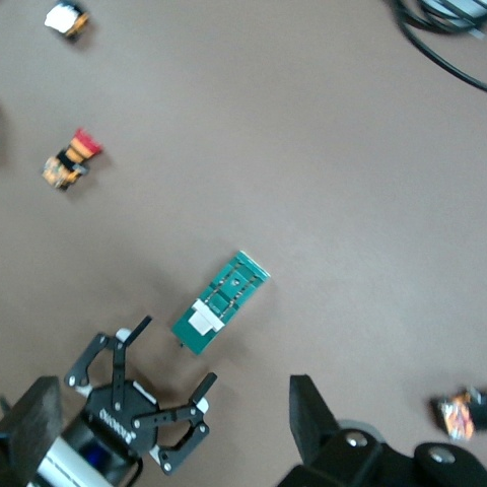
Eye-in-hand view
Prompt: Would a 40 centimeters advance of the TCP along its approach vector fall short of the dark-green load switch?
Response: no

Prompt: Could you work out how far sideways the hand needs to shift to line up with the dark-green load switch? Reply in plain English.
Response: Around 5.7 centimeters right.

